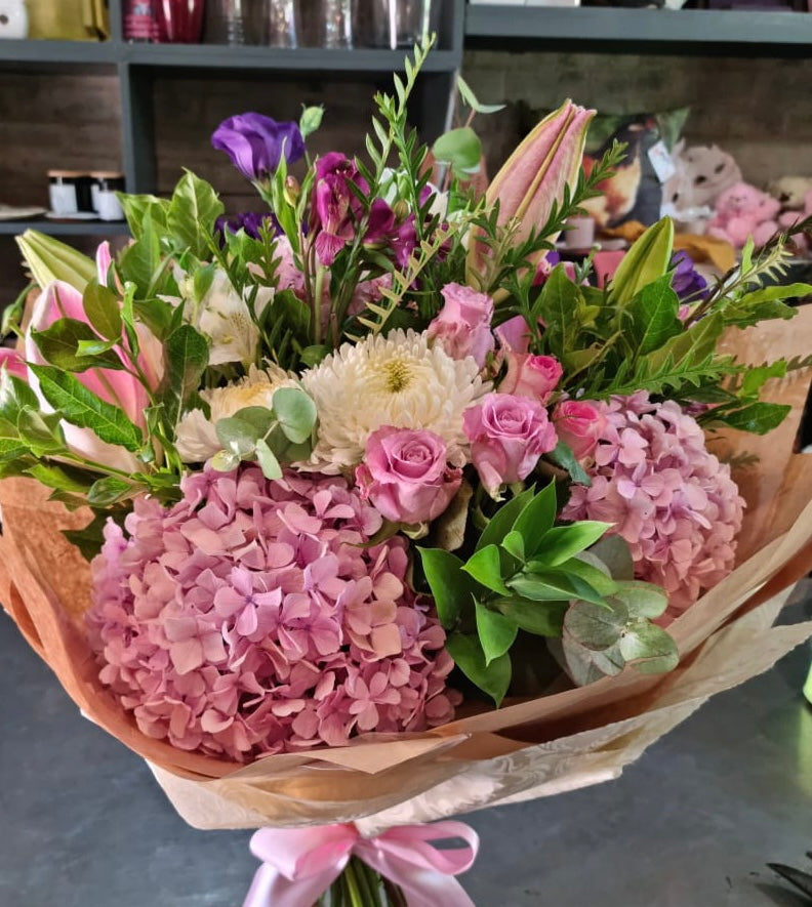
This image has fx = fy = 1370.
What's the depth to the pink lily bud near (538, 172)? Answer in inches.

30 inches, roughly.

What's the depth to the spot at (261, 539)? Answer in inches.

27 inches, roughly.

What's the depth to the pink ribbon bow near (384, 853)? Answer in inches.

35 inches, roughly.

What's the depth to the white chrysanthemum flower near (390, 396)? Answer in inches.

27 inches, roughly.

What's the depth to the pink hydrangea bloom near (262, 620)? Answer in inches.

26 inches, roughly.

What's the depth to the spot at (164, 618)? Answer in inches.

26 inches, roughly.

